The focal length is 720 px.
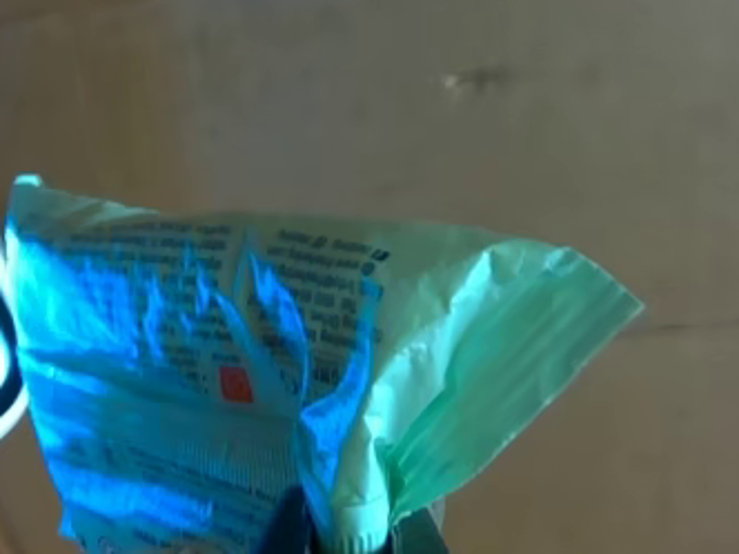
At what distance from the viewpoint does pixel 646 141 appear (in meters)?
0.224

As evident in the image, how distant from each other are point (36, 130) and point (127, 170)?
3.3cm

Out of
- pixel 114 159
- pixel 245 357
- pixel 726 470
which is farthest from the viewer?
pixel 726 470

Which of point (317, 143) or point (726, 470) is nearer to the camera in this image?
point (317, 143)

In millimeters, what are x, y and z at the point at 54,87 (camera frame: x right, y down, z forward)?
(-103, -62, 231)

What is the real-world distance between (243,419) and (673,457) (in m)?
0.219

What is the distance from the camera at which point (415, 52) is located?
218mm

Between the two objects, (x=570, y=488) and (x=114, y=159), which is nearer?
(x=114, y=159)

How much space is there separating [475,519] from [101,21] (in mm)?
230

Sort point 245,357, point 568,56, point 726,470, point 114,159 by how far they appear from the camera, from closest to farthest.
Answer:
point 245,357 < point 568,56 < point 114,159 < point 726,470

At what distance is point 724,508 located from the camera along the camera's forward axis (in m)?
0.283

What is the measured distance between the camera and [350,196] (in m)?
0.240

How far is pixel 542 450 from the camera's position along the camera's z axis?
0.277 metres

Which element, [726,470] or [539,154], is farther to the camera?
[726,470]

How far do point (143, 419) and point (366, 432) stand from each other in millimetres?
45

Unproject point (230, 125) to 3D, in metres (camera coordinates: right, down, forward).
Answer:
(-0.045, -0.049, 0.232)

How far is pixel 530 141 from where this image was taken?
0.743 ft

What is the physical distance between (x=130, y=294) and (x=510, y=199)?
0.153 m

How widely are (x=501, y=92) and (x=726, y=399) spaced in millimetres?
139

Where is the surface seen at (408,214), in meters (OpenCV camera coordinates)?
(0.013, -0.021, 0.241)

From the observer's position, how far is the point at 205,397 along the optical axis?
10.8cm

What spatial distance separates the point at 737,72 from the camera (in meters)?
0.212

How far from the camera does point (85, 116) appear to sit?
23.5 cm
